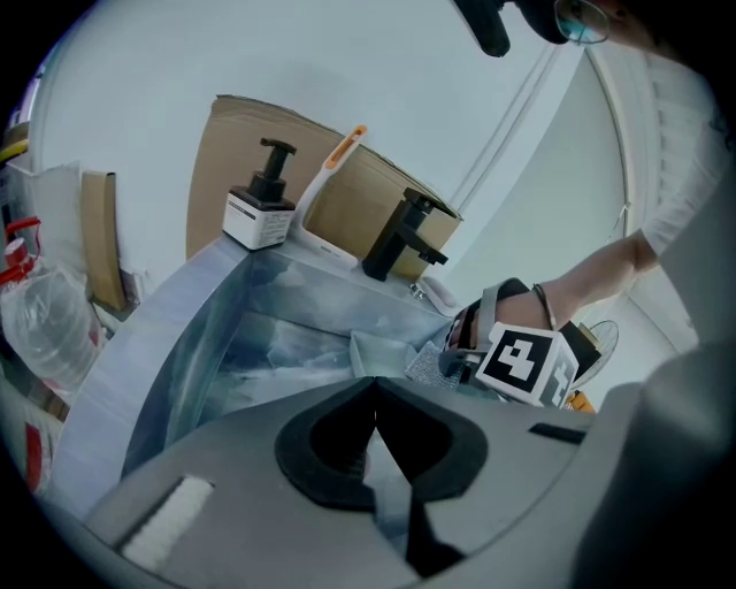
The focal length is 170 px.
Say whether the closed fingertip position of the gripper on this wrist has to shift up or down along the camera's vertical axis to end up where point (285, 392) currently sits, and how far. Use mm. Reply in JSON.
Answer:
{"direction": "down", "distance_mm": 85}

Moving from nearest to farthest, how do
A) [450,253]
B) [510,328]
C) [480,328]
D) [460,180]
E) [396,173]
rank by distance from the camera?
[510,328] → [480,328] → [396,173] → [460,180] → [450,253]

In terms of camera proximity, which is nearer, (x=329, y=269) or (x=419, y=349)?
(x=329, y=269)

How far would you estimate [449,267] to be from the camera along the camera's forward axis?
1.536 feet

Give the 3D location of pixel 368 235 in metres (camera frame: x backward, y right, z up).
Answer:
(-0.371, -0.001, 0.131)

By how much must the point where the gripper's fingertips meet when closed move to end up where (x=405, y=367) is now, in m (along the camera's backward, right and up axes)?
(-0.254, 0.072, -0.109)

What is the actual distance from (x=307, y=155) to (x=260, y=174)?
0.154m

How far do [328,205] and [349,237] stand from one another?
81mm

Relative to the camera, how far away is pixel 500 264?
652 mm

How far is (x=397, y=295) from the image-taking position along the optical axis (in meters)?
0.331

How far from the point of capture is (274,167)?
6.64 inches

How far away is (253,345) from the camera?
0.789 ft

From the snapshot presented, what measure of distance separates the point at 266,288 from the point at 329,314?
0.394ft

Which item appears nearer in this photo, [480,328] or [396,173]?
[480,328]

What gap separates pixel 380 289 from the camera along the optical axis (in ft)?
1.020

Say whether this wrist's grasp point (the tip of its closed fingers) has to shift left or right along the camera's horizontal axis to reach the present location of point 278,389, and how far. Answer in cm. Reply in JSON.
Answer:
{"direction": "left", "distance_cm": 13.4}

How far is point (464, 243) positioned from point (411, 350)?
0.319m

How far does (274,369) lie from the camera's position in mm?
230

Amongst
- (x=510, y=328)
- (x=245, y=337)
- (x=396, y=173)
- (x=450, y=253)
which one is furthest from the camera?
(x=450, y=253)

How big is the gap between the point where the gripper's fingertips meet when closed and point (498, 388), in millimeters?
114

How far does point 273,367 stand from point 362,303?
182 mm

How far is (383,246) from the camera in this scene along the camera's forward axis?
30.4cm

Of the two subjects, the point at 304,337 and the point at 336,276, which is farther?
the point at 304,337

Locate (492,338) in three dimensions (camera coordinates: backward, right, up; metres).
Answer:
(-0.153, 0.127, -0.045)

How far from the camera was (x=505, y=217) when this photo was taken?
532mm

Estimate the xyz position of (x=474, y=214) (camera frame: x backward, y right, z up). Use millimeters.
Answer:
(-387, 272, 208)

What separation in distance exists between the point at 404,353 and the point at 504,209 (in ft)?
2.077
